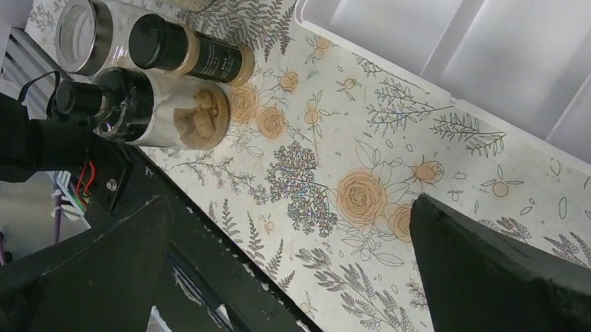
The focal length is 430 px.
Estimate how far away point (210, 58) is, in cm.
35.1
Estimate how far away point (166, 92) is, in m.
0.35
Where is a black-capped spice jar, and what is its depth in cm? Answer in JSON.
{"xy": [171, 48], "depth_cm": 31.8}
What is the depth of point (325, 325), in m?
0.34
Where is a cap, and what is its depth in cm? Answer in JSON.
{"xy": [86, 28], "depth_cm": 36.6}
